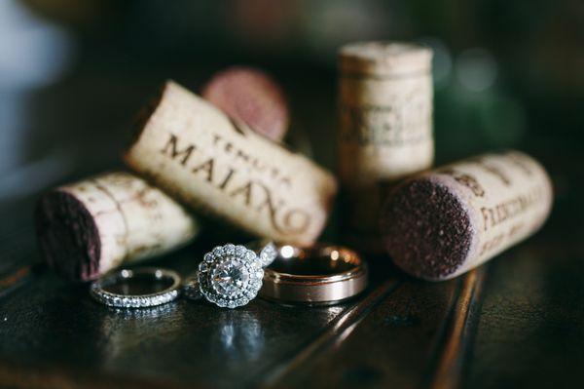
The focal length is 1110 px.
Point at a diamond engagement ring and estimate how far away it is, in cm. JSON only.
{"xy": [230, 275], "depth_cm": 21.3}
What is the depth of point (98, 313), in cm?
21.3
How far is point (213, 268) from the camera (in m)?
0.215
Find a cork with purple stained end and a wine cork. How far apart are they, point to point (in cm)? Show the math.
Cork with purple stained end: pixel (464, 213), depth: about 22.0 cm
Wine cork: pixel (230, 170), depth: about 23.7 cm
Difference across the image: about 4.8 cm
Depth difference = 23.7 - 22.0 = 1.7 cm
Straight-line distance = sqrt(difference across the image^2 + depth difference^2) = sqrt(4.8^2 + 1.7^2) = 5.1 cm
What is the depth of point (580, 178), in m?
0.315
